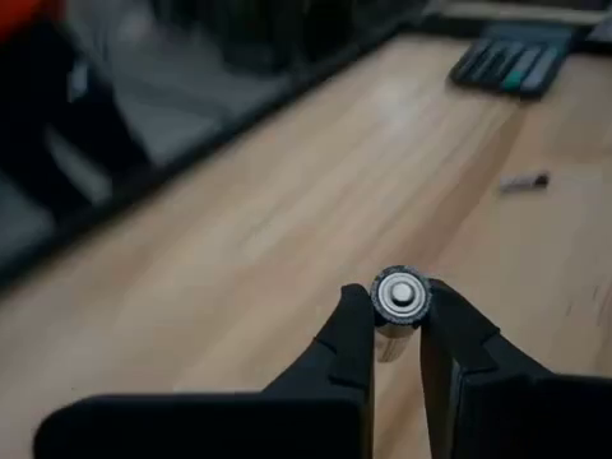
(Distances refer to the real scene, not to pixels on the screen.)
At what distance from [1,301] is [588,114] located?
576 mm

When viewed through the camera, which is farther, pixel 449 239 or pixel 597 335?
pixel 449 239

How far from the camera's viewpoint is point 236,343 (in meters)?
0.28

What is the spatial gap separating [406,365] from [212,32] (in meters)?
3.98

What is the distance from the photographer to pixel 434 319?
82mm

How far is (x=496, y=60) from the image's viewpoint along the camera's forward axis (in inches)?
19.67

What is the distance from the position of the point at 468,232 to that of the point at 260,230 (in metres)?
0.17

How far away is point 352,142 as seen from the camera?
1.457 feet

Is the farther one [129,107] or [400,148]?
[129,107]

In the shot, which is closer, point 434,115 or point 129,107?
point 434,115

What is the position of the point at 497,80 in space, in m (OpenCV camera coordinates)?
(0.228, -0.176, 0.472)

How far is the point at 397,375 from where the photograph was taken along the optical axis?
238 mm

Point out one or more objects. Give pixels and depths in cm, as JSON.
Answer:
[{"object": "battery", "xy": [398, 300], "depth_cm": 9.1}]

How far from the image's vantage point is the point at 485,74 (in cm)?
48.6

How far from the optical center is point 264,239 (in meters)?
0.35

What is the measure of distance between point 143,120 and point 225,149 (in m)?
2.38

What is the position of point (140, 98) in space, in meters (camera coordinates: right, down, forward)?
(-1.101, -0.875, 2.859)

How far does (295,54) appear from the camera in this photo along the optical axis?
265.0 centimetres
